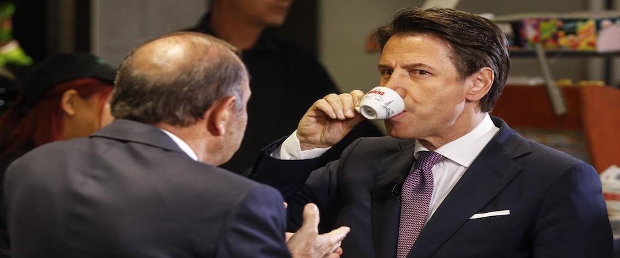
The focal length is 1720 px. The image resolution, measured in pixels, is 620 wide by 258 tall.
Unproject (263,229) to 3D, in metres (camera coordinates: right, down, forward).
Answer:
(-0.08, 0.17, 2.91)

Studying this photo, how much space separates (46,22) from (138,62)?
6.80m

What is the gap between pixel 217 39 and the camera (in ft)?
10.6

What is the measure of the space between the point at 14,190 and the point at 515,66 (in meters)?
6.77

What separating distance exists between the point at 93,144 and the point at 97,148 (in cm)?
4

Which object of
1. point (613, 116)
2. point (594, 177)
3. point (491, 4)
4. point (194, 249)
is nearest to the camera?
point (194, 249)

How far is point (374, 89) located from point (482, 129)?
309 millimetres

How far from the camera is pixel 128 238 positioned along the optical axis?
9.18 feet

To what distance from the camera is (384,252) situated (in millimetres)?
3902

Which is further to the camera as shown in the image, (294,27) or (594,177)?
(294,27)

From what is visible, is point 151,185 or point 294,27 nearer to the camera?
point 151,185

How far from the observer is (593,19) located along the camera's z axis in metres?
5.91

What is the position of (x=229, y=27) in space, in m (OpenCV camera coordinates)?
(-0.34, -0.43, 7.24)

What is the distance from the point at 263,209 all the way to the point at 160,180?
181mm

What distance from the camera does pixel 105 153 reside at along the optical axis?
2.99m

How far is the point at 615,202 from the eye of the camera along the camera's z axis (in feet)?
17.3

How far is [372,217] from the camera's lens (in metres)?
4.07

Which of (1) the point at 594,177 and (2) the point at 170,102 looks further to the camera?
(1) the point at 594,177

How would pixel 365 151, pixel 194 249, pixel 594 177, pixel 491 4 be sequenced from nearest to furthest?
pixel 194 249 < pixel 594 177 < pixel 365 151 < pixel 491 4

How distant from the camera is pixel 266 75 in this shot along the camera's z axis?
277 inches

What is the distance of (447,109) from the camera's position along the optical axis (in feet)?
12.9

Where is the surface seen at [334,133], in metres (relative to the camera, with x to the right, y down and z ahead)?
(0.06, 0.01, 4.19)

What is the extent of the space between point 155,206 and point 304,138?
142 centimetres
